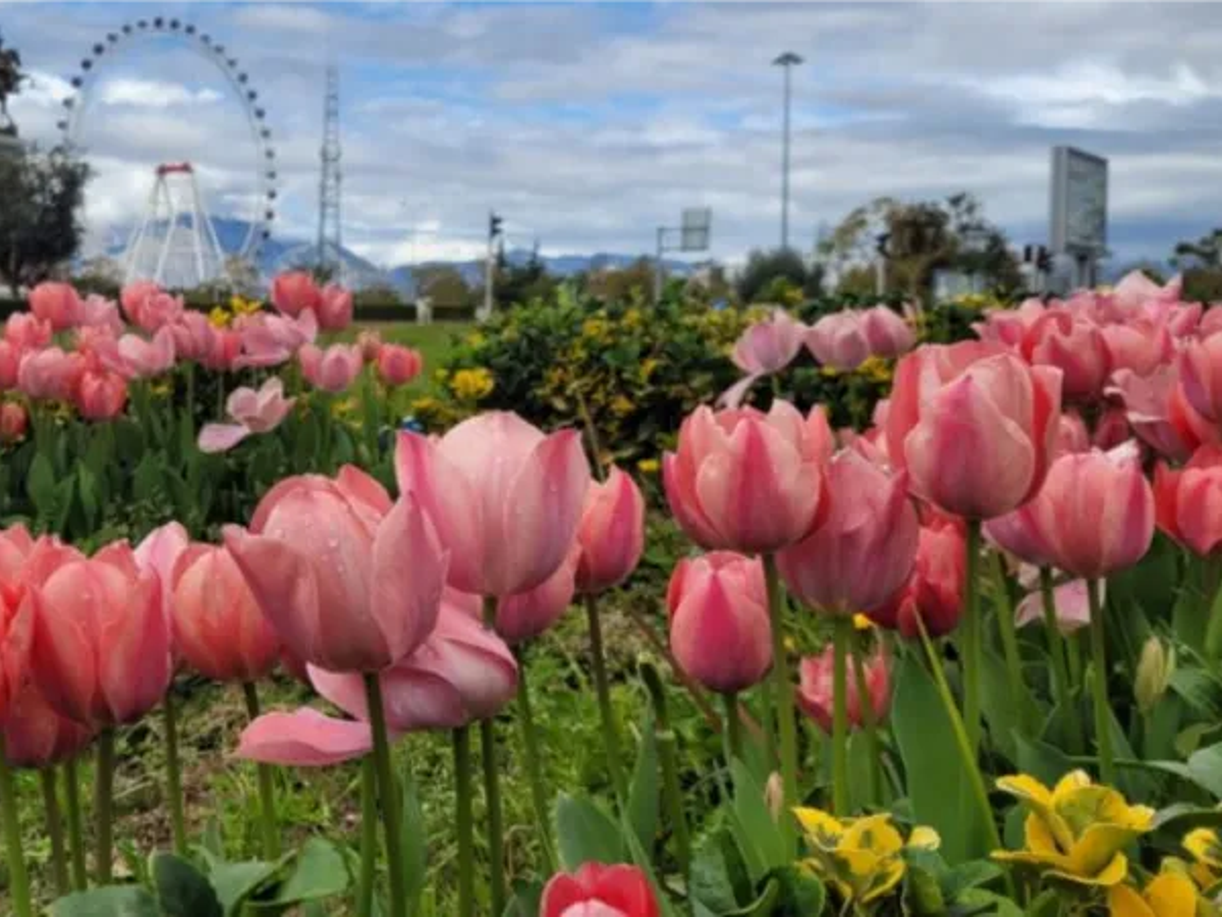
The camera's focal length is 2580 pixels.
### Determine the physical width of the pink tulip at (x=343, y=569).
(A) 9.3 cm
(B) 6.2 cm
B

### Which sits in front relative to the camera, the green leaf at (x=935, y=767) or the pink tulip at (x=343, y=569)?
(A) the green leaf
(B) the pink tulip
B

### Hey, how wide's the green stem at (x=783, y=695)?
0.7 cm

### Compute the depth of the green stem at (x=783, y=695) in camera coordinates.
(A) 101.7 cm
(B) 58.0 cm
A

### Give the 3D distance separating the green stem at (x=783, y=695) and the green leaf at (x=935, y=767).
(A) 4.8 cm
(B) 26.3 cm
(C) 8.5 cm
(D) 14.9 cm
C

